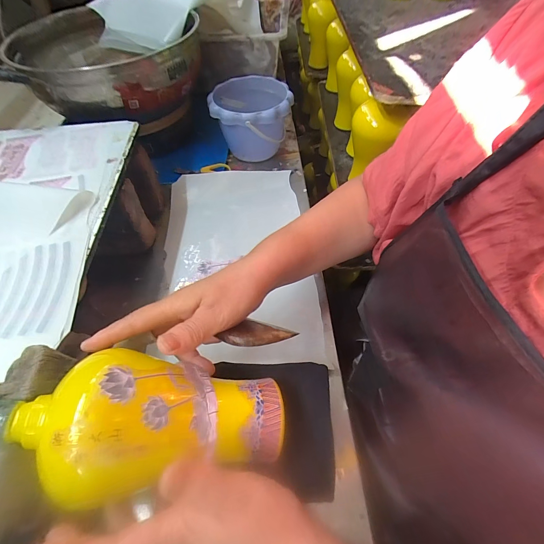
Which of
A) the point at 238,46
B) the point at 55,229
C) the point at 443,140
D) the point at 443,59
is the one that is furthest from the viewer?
the point at 238,46

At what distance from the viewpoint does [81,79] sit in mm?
436

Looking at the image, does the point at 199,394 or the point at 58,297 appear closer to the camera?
the point at 199,394

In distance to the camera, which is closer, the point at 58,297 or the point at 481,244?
the point at 481,244

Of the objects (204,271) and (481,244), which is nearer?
(481,244)

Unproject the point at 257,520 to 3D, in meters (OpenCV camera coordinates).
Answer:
(-0.009, 0.151, 0.178)

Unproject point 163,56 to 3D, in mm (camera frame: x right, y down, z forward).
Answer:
(-168, -333, 453)

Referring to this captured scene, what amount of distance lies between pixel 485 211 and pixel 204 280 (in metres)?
0.224

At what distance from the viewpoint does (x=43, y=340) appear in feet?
0.868

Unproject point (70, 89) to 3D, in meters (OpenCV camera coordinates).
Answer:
(-0.308, -0.278, 0.448)

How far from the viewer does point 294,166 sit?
604 millimetres

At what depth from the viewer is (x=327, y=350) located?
0.384 meters

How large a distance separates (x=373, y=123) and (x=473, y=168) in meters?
0.385

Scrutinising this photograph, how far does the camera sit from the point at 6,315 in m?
0.278

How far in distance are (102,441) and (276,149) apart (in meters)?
0.581

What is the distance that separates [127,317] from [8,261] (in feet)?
0.610

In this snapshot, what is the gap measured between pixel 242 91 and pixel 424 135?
47.8 cm

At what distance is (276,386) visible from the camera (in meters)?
0.261

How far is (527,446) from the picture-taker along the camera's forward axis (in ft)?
0.573

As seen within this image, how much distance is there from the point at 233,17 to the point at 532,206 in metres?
0.968

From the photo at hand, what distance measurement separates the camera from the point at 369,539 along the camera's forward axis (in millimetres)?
279

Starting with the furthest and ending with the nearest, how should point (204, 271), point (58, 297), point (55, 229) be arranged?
point (204, 271)
point (55, 229)
point (58, 297)

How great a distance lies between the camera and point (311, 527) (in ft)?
0.619
